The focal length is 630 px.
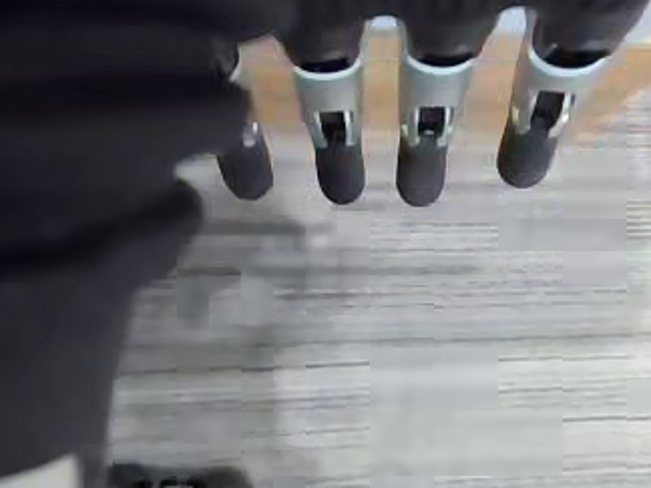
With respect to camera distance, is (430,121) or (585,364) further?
(585,364)

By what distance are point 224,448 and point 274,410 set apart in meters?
0.058

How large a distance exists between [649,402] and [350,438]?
30.4cm

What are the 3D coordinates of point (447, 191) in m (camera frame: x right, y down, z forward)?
(0.125, -0.053, 0.650)

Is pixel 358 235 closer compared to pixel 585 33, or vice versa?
pixel 585 33

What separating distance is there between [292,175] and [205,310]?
15.8 cm

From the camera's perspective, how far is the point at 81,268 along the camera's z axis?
0.073m

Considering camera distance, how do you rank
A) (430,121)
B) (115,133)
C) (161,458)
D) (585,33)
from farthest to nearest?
(161,458), (430,121), (585,33), (115,133)

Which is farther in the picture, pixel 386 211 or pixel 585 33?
pixel 386 211

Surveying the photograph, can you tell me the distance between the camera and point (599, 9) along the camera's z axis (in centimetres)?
8.6

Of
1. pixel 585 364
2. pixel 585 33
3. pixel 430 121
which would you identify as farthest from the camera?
pixel 585 364

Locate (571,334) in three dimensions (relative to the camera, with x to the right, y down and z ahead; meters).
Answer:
(0.248, 0.092, 0.630)

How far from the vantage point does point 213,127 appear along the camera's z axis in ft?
0.222

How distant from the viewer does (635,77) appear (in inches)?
21.71

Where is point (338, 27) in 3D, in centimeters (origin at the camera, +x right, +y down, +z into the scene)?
(0.2, -3.3, 10.0)

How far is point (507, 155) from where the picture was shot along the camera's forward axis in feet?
0.618

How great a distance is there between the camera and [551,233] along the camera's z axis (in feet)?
2.128

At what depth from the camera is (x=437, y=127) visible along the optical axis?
0.211 metres

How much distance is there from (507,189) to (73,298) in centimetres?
62.0

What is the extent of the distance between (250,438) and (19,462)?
481mm

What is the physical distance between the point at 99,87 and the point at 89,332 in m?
0.039

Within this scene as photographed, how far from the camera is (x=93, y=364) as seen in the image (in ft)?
0.294

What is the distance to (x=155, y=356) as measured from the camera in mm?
596
